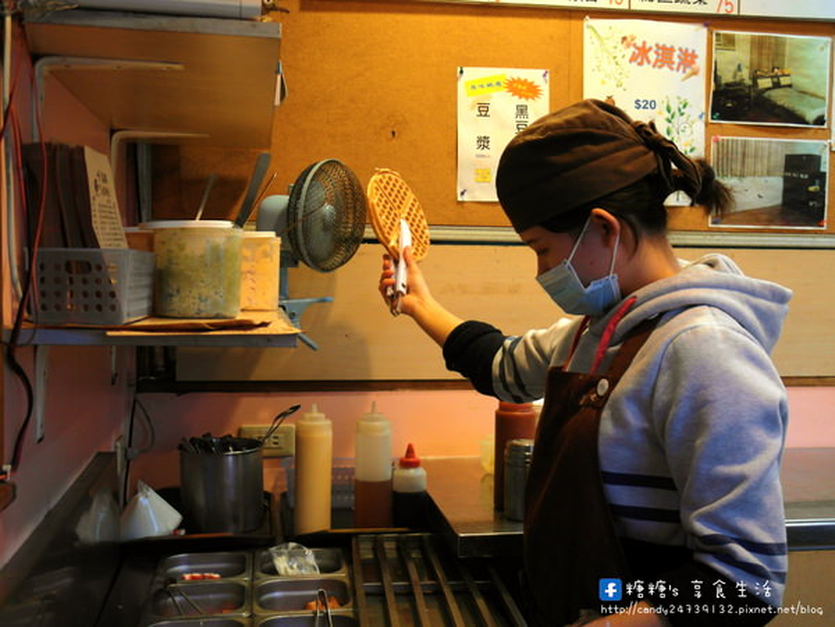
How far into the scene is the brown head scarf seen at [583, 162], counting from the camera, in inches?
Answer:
67.2 in
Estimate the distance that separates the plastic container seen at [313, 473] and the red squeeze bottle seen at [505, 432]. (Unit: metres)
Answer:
0.369 m
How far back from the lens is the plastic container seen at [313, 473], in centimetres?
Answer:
224.7 cm
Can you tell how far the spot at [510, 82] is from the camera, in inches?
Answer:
100.8 in
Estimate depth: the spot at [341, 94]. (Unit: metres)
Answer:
2.518 m
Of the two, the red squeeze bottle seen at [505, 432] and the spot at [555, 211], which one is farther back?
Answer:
The red squeeze bottle seen at [505, 432]
